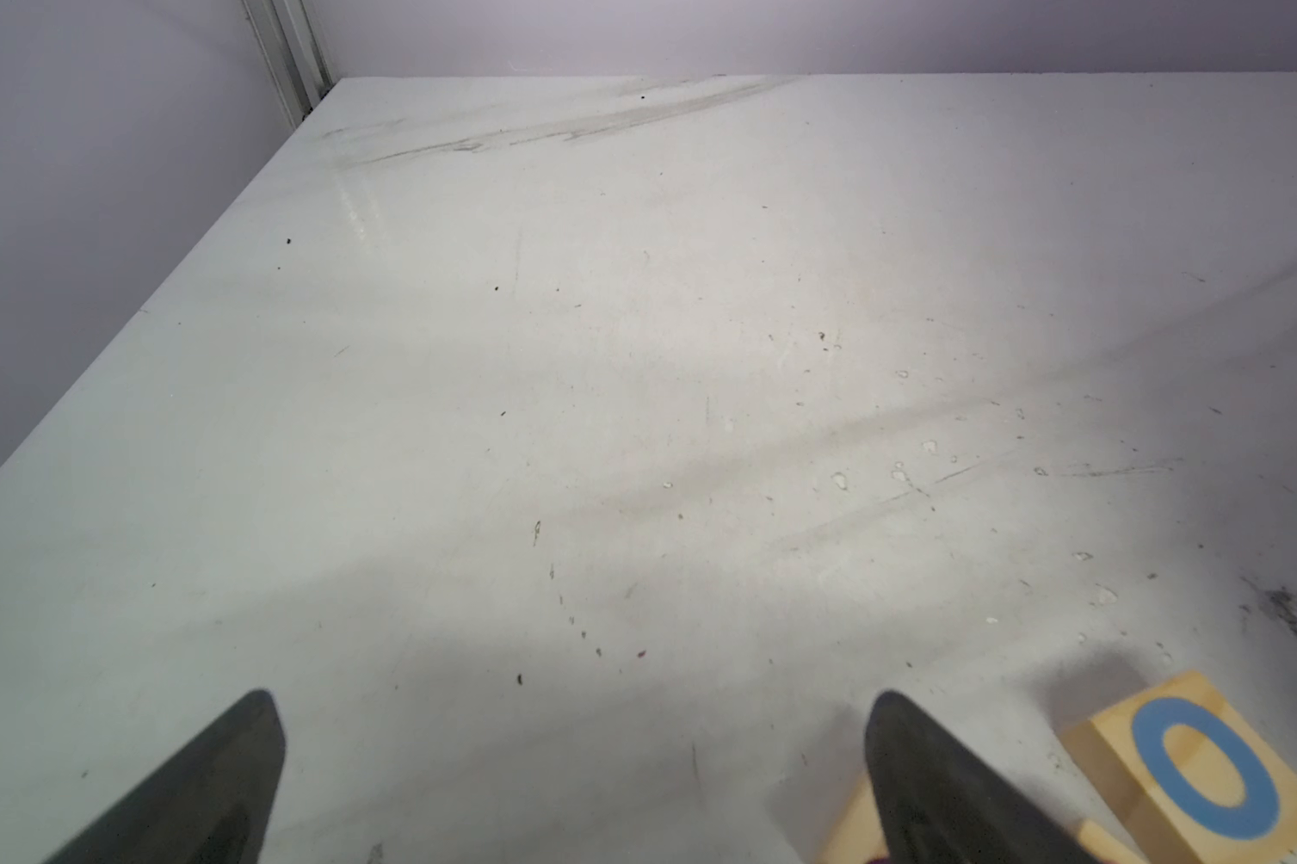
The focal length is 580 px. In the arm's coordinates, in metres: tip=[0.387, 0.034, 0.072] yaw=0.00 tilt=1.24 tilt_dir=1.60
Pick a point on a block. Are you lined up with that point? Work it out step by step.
Block: at (1200, 789)
Spot straight below the gripper: (600, 806)
Error right in the image ≈ 0.123 m
Error up in the image ≈ -0.002 m
Image right, in the arm's axes = (cos(yaw), sin(yaw)) = (cos(0.00), sin(0.00)) = (1.000, 0.000)
Image up, in the arm's axes = (-sin(yaw), cos(yaw)) = (0.000, 1.000)
Move = error right × image right + error up × image up = 0.123 × (1.000, 0.000) + (-0.002) × (0.000, 1.000) = (0.123, -0.002) m
Goal = tip + move = (0.387, 0.034) + (0.123, -0.002) = (0.510, 0.032) m
Length of the move = √(0.123² + (-0.002)²) = 0.123 m
Lined up (within 0.02 m)? 0.123 ≥ 0.02, so no
